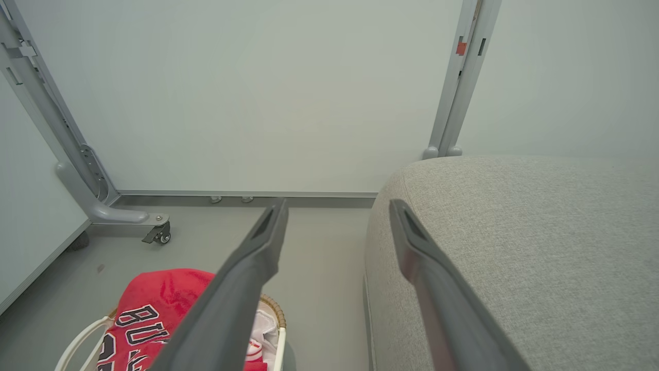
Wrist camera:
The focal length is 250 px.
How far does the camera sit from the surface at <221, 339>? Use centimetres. From the viewpoint of this photo, the surface at <221, 339> is 5.7cm away.
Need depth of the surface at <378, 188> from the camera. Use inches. Seen from the camera, the surface at <378, 188> lies at a depth of 30.5in.
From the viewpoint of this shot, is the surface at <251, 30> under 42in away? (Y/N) Y
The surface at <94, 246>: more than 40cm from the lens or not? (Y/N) Y
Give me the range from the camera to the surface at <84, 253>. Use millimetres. The range from the camera to the surface at <84, 253> is 672mm.
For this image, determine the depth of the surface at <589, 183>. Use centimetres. The range from the camera to the surface at <589, 183> is 32.1cm.
